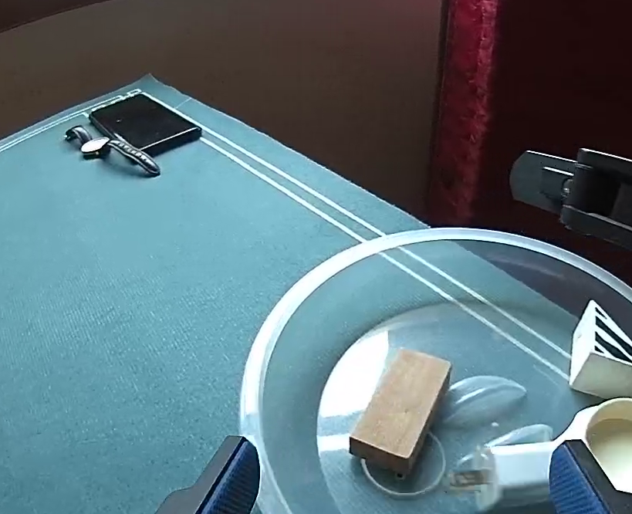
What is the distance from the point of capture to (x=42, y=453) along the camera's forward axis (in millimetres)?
194

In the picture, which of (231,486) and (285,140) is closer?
(231,486)

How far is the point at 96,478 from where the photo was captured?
0.609 feet

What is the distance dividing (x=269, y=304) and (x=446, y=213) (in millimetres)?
476

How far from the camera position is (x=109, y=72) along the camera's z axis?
70.2 centimetres

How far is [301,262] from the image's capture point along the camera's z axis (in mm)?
299

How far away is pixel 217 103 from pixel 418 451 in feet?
2.295

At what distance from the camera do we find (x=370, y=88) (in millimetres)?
761

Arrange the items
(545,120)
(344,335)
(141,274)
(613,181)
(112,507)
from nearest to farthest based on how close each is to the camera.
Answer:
(613,181) → (112,507) → (344,335) → (141,274) → (545,120)

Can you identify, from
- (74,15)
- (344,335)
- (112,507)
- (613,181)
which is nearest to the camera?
(613,181)

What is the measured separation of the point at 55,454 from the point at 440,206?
62.6 centimetres

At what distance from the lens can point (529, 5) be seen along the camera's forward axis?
43.6cm

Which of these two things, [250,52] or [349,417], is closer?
[349,417]

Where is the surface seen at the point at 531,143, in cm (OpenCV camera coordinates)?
(25.8, -14.7, 53.0)

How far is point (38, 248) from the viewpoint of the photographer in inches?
12.63

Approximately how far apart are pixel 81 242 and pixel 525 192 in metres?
0.300

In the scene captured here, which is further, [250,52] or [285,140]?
[285,140]

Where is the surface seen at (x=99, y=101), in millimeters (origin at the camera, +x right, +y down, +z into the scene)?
(-288, -206, 553)

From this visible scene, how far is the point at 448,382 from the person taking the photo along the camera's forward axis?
21.4cm

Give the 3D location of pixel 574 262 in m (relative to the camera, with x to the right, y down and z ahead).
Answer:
(0.148, 0.000, 0.245)

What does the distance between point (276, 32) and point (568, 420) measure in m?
0.689

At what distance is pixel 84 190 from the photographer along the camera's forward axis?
382 mm

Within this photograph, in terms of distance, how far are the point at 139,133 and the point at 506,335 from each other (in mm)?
382
